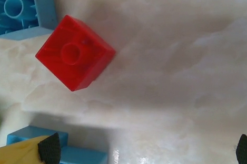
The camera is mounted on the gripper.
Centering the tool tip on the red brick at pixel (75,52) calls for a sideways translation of 4.2 cm to the left.
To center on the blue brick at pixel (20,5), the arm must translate left.
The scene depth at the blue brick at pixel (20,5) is 12.8 cm.
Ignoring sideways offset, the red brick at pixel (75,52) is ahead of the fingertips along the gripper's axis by 4.4 cm.
